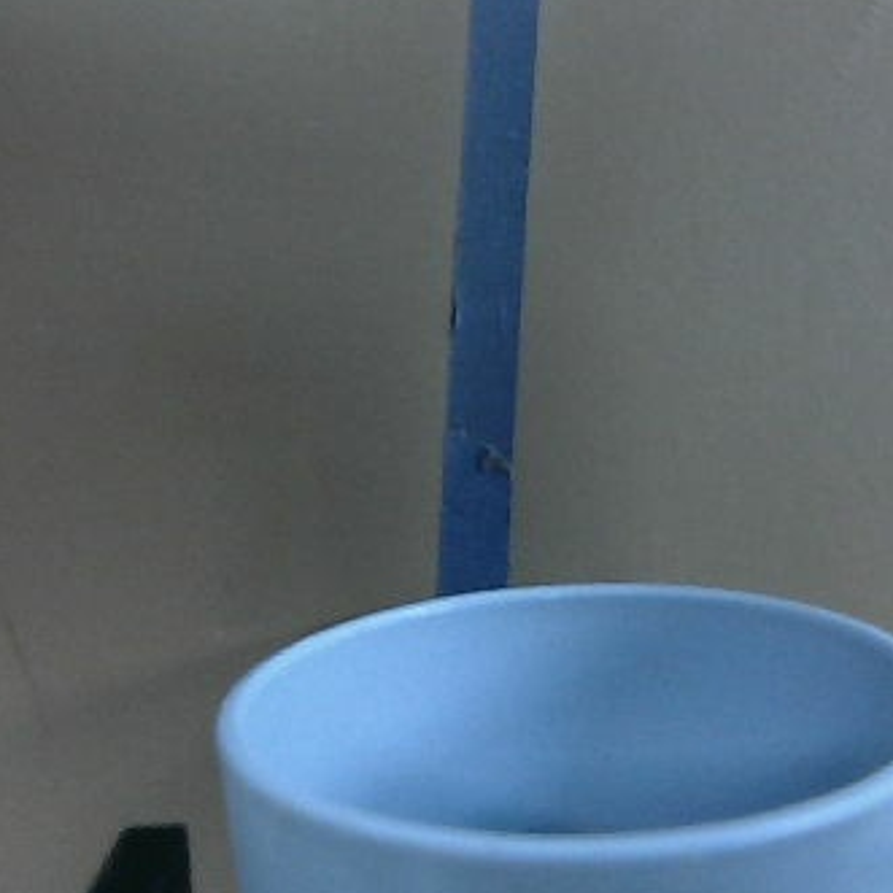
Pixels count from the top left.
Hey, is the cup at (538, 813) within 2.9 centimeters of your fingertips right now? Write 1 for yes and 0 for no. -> 1
